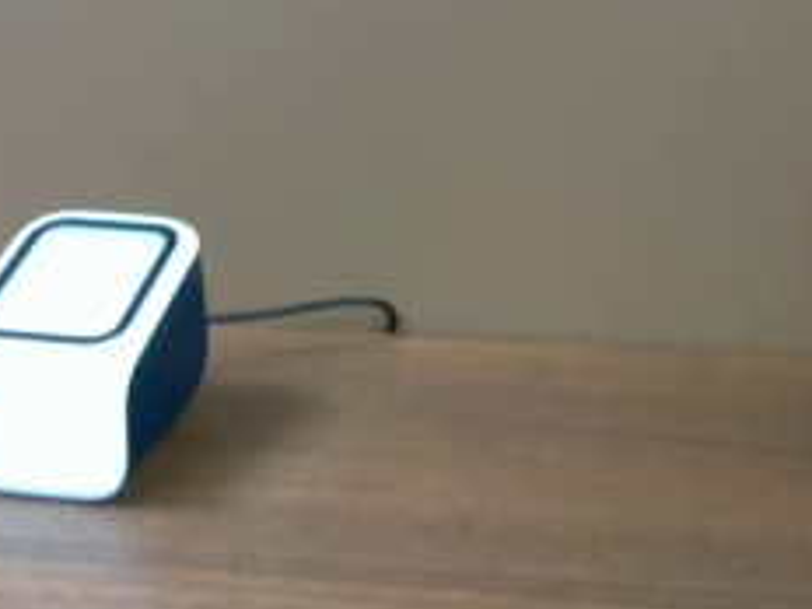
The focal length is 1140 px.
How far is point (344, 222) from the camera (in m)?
0.618
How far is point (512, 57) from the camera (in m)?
0.574
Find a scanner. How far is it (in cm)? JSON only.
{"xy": [71, 355], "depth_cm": 46.0}
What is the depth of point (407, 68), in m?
0.579
